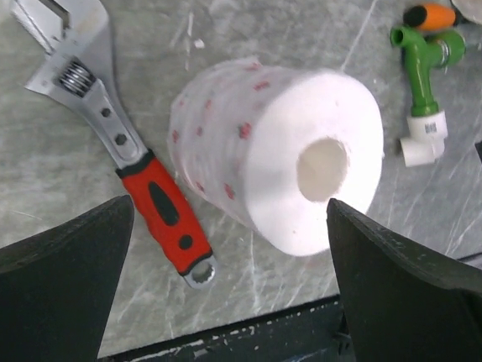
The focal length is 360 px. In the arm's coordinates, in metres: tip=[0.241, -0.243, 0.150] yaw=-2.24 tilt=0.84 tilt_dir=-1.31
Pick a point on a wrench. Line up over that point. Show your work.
Wrench: at (55, 8)
Spot straight below the gripper: (132, 148)
Error right in the picture ≈ -0.041 m
Error up in the picture ≈ 0.087 m
Picture right, in the arm's axes = (cos(yaw), sin(yaw)) = (cos(-2.24), sin(-2.24)) = (-0.620, -0.784)
Picture up, in the arm's axes = (-sin(yaw), cos(yaw)) = (0.784, -0.620)
Move = error right × picture right + error up × picture up = -0.041 × (-0.620, -0.784) + 0.087 × (0.784, -0.620) = (0.094, -0.022) m
New position = tip + move = (0.241, -0.243) + (0.094, -0.022) = (0.335, -0.265) m
Length of the move = √(0.094² + (-0.022)²) = 0.097 m
Already lined up (within 0.02 m)? 0.097 ≥ 0.02, so no
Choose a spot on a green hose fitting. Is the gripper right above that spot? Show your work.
Green hose fitting: at (436, 51)
Spot straight below the gripper: (132, 148)
Error right in the picture ≈ 0.312 m
Error up in the picture ≈ 0.077 m
Picture right, in the arm's axes = (cos(yaw), sin(yaw)) = (cos(-2.24), sin(-2.24)) = (-0.620, -0.784)
Picture up, in the arm's axes = (-sin(yaw), cos(yaw)) = (0.784, -0.620)
Move = error right × picture right + error up × picture up = 0.312 × (-0.620, -0.784) + 0.077 × (0.784, -0.620) = (-0.133, -0.292) m
New position = tip + move = (0.241, -0.243) + (-0.133, -0.292) = (0.108, -0.535) m
Length of the move = √((-0.133)² + (-0.292)²) = 0.321 m
Lined up (within 0.02 m)? 0.321 ≥ 0.02, so no
